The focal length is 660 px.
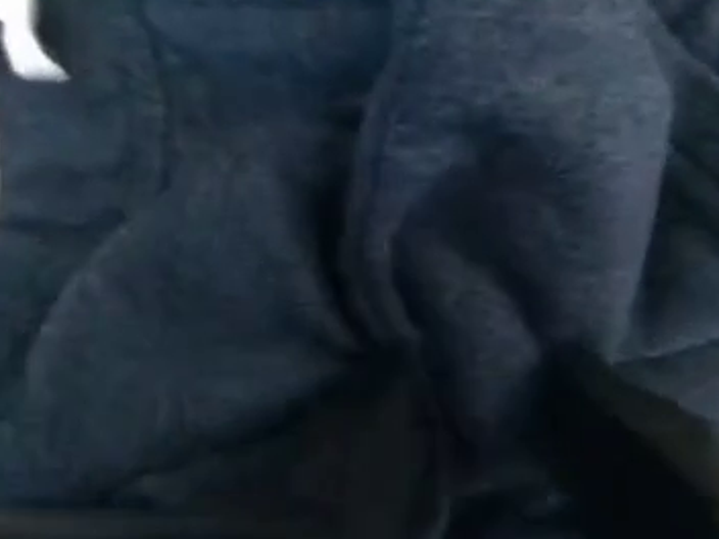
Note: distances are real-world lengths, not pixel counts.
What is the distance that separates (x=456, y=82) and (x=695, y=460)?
0.197ft

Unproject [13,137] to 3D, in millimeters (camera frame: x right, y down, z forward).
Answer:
(-60, -23, 122)

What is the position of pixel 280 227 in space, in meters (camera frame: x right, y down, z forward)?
(-0.012, -0.006, 0.102)

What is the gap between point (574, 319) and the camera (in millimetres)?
96

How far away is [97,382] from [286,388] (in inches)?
1.15

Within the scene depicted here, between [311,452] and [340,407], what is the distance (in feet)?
0.039

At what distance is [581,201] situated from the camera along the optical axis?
0.312 ft

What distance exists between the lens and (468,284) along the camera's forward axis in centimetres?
9.7

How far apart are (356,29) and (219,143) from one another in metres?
0.029

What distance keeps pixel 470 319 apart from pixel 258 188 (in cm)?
3.8

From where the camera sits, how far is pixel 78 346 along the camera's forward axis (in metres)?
0.105

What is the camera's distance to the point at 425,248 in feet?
0.326

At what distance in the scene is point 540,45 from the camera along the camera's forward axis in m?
0.096

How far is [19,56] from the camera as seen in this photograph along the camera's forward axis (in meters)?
0.122

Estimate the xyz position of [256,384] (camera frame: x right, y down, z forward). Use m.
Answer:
(-0.015, 0.017, 0.100)

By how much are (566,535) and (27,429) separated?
8.4 centimetres

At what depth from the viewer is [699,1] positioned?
11.0cm

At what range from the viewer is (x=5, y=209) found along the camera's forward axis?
122 mm
